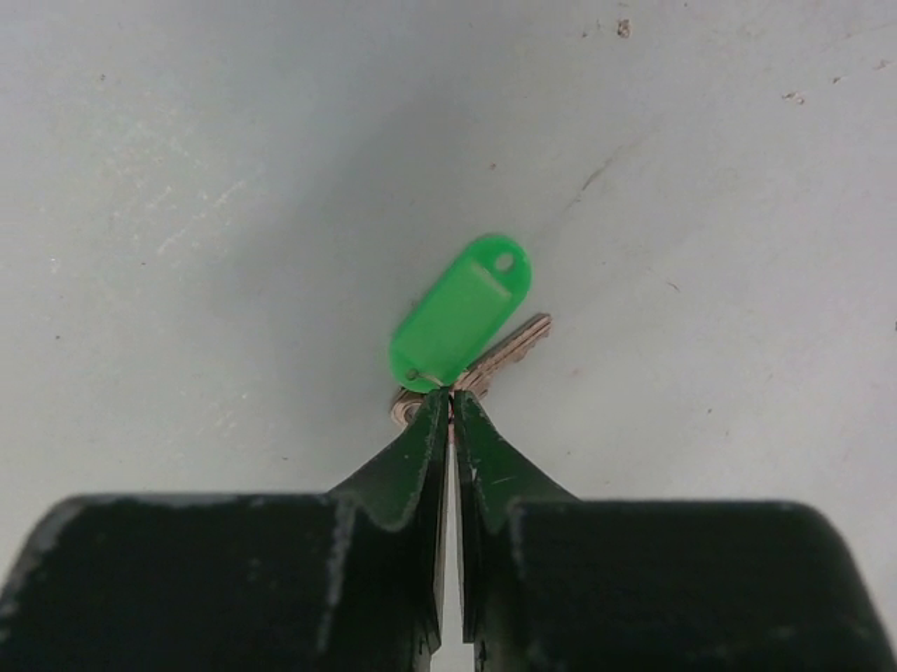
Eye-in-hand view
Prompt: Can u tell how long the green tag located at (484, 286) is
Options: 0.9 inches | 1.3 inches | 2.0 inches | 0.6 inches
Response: 2.0 inches

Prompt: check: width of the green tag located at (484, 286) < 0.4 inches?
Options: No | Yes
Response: No

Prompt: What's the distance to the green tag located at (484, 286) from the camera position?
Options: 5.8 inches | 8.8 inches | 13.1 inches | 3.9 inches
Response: 5.8 inches

